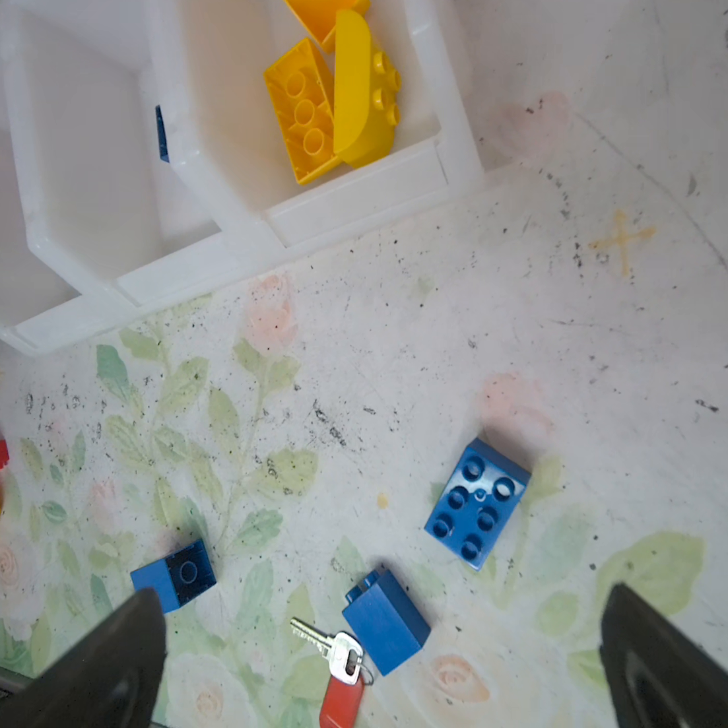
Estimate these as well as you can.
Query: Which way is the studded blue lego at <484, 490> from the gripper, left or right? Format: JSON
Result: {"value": "right"}
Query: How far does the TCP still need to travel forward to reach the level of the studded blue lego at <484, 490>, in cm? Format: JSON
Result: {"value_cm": 9.8}
